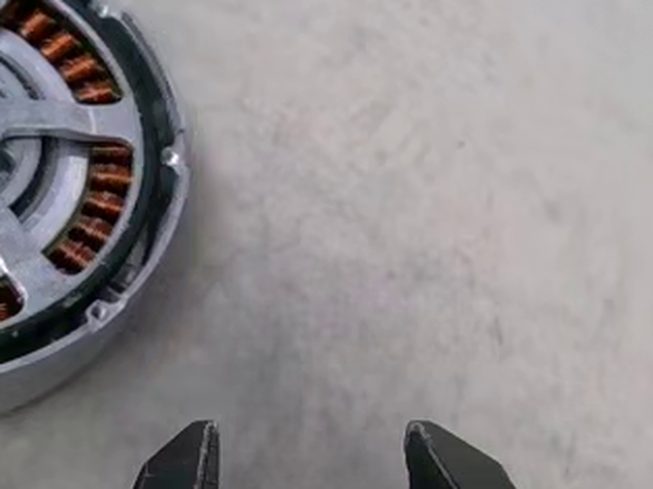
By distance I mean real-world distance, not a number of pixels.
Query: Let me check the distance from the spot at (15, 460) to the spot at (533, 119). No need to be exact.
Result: About 157 mm.
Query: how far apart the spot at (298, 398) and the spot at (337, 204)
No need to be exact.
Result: About 48 mm.
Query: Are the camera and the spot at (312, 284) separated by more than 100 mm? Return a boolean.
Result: True
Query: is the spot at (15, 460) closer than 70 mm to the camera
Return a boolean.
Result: False
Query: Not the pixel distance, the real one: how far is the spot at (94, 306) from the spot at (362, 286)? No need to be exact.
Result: About 67 mm.
